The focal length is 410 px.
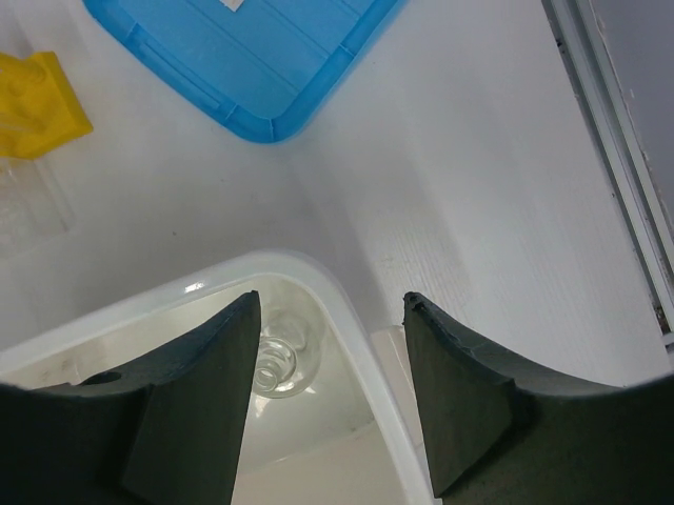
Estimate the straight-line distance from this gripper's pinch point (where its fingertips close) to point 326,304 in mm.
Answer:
62

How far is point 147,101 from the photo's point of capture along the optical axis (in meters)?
0.379

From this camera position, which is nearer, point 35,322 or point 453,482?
point 453,482

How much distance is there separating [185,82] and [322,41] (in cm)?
12.8

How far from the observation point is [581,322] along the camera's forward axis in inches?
15.24

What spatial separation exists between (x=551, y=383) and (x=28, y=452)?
73 millimetres

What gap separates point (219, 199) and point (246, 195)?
0.087ft

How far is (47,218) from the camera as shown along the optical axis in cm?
39.5

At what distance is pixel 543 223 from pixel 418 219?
0.380ft

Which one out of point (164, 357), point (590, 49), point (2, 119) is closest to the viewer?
point (164, 357)

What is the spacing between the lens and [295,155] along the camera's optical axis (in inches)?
14.93

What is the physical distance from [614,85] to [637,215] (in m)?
0.128

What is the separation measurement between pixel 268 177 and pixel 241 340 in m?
0.284

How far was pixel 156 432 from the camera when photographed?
6.2 centimetres

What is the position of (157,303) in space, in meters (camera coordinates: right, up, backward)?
(-0.093, -0.026, -0.212)

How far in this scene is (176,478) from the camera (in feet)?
0.239

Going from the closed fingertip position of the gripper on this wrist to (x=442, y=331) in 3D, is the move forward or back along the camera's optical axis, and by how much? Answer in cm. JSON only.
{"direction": "back", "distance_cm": 4.6}

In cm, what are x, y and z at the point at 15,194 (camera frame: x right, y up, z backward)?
(-30.9, 5.8, -39.1)

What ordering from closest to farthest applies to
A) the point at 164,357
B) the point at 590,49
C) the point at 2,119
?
the point at 164,357 < the point at 2,119 < the point at 590,49

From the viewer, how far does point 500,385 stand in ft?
0.219

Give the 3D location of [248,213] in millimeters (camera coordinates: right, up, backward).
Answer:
(-84, 38, -387)

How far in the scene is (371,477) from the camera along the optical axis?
41.3cm

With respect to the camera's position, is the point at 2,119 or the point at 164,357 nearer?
the point at 164,357

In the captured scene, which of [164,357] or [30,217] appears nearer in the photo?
[164,357]

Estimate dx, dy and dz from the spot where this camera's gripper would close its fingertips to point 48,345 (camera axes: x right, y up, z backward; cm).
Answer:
(-15.2, -3.2, -6.8)

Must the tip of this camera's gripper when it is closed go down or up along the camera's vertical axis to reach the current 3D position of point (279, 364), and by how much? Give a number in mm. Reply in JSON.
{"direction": "down", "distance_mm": 74}

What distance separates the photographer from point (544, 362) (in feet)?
1.288
